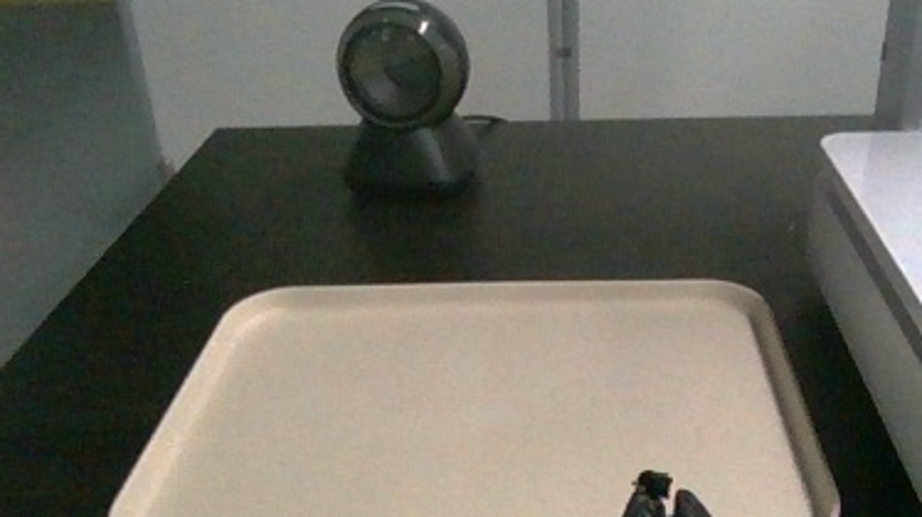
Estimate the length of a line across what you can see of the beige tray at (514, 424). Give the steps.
Physical size ≈ 30.2 cm
Edges: (160, 429), (808, 420)
Size in the image = √((808 − 160)² + (429 − 420)²) = 648 px
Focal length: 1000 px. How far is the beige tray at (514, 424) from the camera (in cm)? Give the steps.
Depth = focal length × physical size / size in the image = 1000 × 30.2 / 648 = 46.6 cm
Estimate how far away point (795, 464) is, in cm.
44.0
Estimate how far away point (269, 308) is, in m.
0.570
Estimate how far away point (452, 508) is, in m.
0.425
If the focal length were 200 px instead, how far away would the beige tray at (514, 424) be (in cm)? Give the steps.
Depth = focal length × physical size / size in the image = 200 × 30.2 / 648 = 9.3 cm
